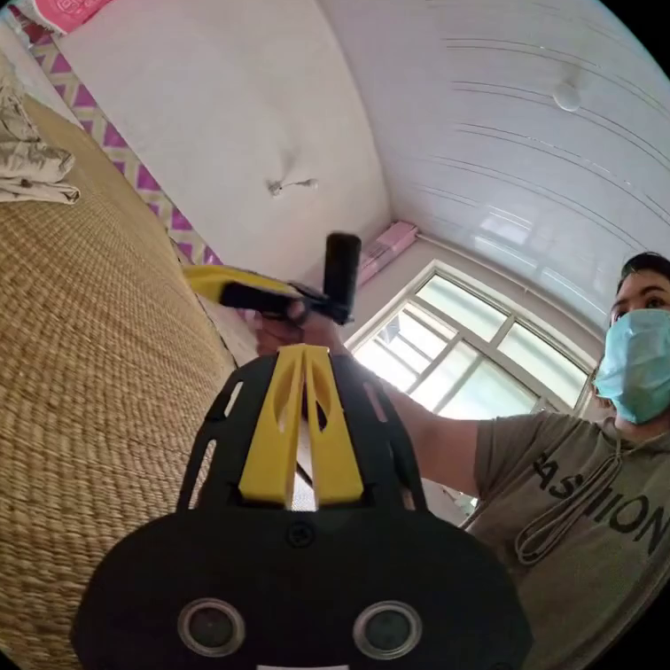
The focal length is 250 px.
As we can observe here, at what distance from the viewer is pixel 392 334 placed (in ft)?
11.089

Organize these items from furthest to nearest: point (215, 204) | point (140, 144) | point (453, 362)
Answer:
point (453, 362), point (215, 204), point (140, 144)

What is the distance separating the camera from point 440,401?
2.656 meters

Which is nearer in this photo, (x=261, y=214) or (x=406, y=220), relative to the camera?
(x=261, y=214)

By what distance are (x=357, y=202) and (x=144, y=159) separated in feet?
8.390

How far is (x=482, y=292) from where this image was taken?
2.984 m

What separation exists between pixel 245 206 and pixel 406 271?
2.234 metres

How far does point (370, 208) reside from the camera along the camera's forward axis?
332.3cm

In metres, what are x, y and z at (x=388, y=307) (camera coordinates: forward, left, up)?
(3.275, -0.708, 0.372)

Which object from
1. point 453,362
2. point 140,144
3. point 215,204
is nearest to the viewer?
point 140,144

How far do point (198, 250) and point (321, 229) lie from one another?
1.539 m

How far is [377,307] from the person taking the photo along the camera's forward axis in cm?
325.3

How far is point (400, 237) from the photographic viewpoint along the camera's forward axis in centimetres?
343.0

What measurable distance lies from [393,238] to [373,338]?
1.460 metres

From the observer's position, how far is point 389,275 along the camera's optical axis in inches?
134.95

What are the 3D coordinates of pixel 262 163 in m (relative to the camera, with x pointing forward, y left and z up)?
(2.083, 0.671, 1.703)

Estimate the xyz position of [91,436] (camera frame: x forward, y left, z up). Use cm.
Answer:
(16.2, 24.3, -10.2)

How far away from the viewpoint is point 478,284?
298.1cm

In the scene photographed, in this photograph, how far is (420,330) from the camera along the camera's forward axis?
10.651ft

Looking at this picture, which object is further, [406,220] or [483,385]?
[406,220]

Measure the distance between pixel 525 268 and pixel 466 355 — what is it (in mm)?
1283

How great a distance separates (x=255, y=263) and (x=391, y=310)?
1.834 m

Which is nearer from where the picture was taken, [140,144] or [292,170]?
[140,144]
